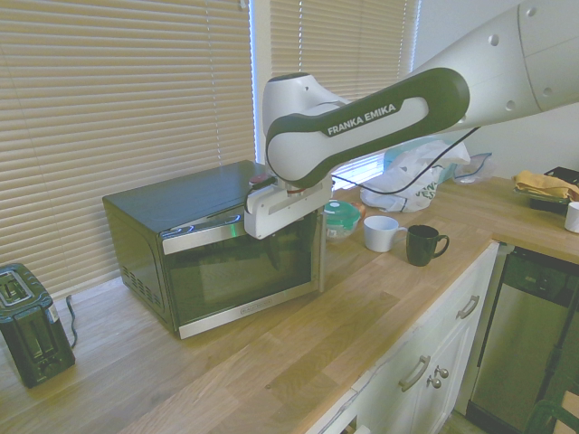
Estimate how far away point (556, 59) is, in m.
0.321
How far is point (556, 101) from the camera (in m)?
0.353
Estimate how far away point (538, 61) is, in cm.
32.9
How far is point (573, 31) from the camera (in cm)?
30.9
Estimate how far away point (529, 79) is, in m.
0.340
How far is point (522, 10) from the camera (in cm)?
34.1
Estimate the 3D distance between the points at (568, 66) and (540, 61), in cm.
2.2
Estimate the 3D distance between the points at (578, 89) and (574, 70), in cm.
2.4
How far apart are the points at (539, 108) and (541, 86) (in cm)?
3.2
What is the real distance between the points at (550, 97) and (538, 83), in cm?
2.1
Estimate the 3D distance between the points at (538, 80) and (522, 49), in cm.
3.3
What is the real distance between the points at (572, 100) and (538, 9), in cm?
9.3
